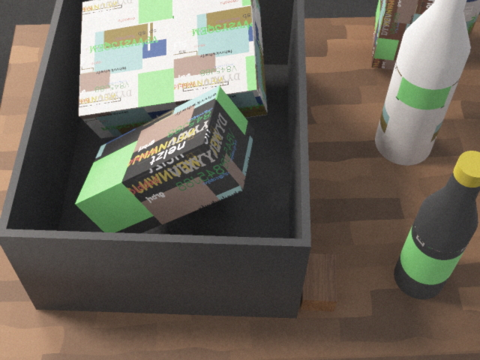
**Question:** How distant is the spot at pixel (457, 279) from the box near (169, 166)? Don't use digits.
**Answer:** Thirty-eight centimetres

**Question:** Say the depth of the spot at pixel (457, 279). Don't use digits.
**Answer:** Eighty-four centimetres

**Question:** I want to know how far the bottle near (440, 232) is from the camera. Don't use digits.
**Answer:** Seventy-one centimetres

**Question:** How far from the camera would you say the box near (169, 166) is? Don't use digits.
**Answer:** Sixty-nine centimetres

